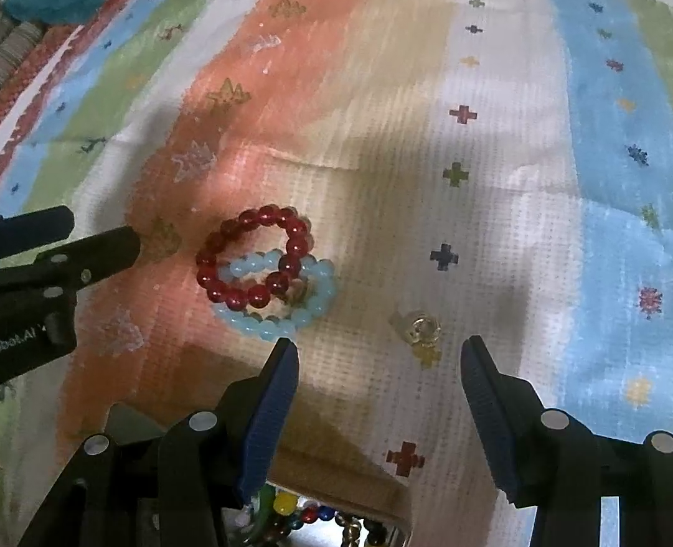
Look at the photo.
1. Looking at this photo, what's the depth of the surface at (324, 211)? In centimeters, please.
That's 23.8 cm.
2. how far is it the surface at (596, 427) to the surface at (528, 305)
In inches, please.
About 3.3 in, straight-line.
